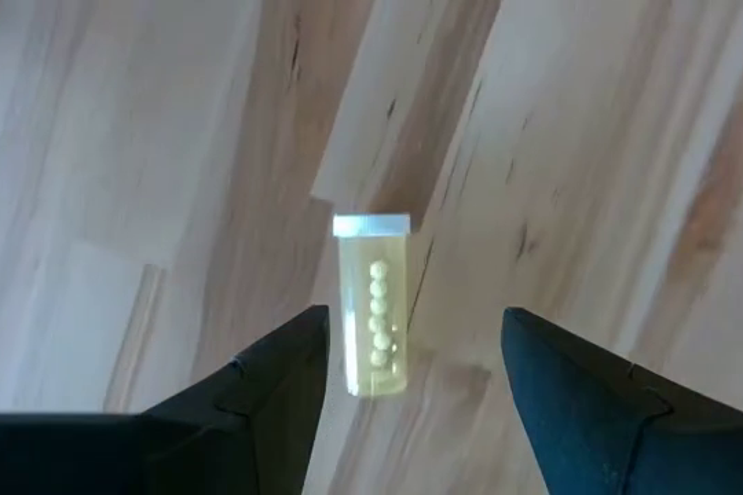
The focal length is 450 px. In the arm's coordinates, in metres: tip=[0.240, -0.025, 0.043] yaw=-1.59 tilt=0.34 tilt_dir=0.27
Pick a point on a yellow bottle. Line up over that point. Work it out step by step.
Yellow bottle: at (374, 308)
Spot straight below the gripper: (427, 299)
Offset right in the image ≈ -0.019 m
Offset up in the image ≈ -0.003 m
Image right, in the arm's axes = (cos(yaw), sin(yaw)) = (cos(-1.59), sin(-1.59)) = (-0.019, -1.000)
Image up, in the arm's axes = (-sin(yaw), cos(yaw)) = (1.000, -0.019)
Move = offset right * image right + offset up * image up = -0.019 * (-0.019, -1.000) + (-0.003) * (1.000, -0.019) = (-0.003, 0.019) m
New position = tip + move = (0.240, -0.025) + (-0.003, 0.019) = (0.237, -0.006) m
Length of the move = sqrt((-0.003)^2 + 0.019^2) = 0.019 m
Lined up to begin with (within 0.02 m)? 0.019 < 0.02, so yes
